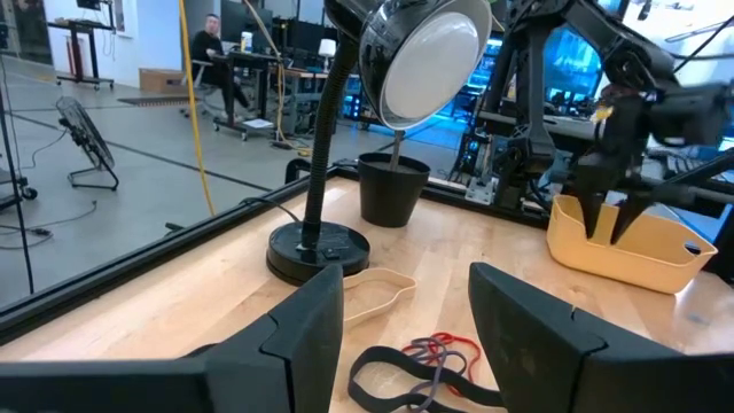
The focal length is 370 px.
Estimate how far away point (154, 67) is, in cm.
525.9
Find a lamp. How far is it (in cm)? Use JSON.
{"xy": [414, 40], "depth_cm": 28.1}
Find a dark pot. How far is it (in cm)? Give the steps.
Position in the image: (391, 188)
Edge pixels: (360, 185), (418, 196)
Size in the image = √((418 - 360)² + (196 - 185)²) = 59 px
True size ≈ 9.4 cm
Distance from the camera = focal length · true size / size in the image = 370 · 9.4 / 59 = 58.9 cm
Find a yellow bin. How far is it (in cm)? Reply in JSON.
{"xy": [648, 262], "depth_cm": 52.6}
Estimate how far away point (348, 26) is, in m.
0.352
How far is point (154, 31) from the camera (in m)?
5.139
